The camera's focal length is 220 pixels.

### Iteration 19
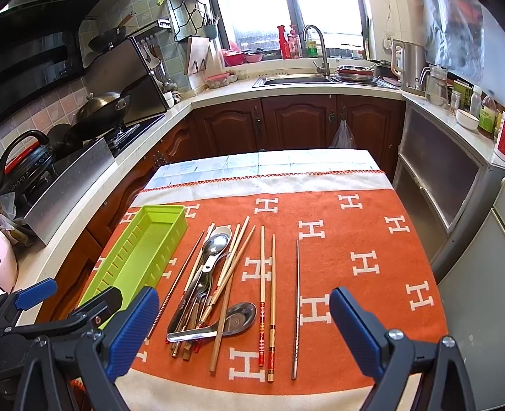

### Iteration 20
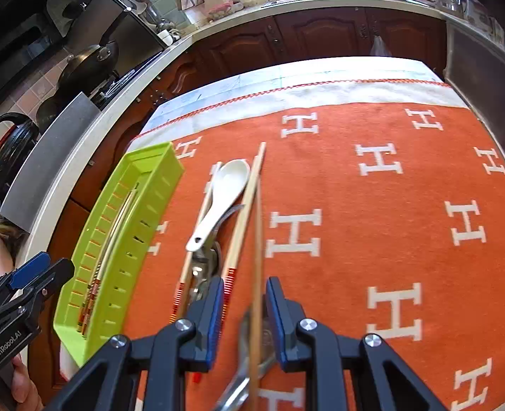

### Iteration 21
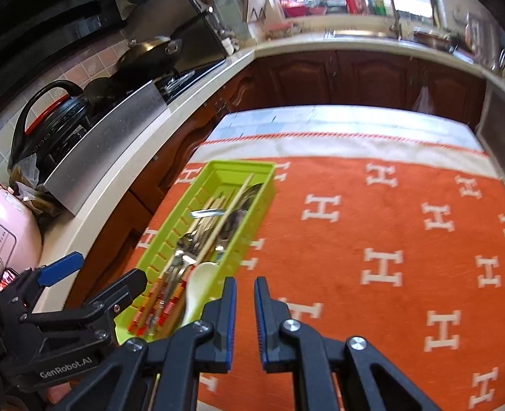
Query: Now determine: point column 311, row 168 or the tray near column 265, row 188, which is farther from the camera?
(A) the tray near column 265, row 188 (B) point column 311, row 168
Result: B
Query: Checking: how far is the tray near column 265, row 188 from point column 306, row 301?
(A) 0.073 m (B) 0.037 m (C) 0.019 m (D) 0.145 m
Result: D
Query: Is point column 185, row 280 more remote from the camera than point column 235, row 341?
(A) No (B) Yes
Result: B
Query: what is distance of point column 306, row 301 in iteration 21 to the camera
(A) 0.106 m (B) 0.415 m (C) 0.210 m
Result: C
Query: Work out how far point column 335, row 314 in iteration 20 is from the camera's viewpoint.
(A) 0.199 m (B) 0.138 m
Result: B
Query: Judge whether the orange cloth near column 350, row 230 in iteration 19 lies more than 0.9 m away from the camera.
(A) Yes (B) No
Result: B
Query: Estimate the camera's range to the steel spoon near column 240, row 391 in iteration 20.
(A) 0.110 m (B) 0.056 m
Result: A
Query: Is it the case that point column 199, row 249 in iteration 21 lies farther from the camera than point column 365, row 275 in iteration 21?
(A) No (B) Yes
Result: B
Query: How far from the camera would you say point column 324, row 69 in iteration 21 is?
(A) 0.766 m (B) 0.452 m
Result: A
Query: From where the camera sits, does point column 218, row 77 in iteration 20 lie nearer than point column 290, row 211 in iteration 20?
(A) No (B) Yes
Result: A
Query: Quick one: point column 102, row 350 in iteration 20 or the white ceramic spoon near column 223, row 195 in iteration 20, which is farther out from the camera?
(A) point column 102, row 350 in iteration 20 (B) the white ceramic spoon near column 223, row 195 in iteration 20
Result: B
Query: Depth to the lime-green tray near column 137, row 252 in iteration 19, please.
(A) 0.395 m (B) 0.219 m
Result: A
